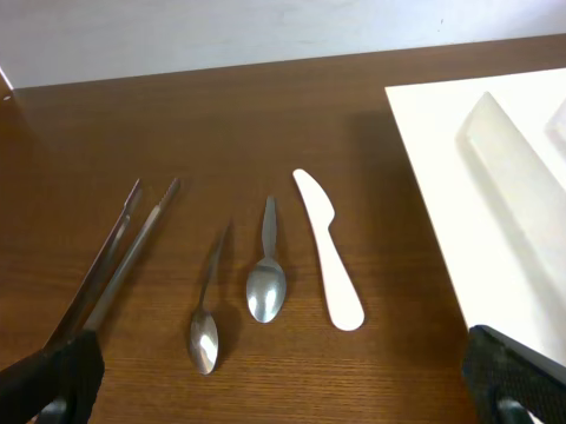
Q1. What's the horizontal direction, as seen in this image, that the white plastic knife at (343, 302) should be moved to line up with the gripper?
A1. left

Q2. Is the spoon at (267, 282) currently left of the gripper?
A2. yes

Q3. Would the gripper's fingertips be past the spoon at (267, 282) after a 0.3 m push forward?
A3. yes

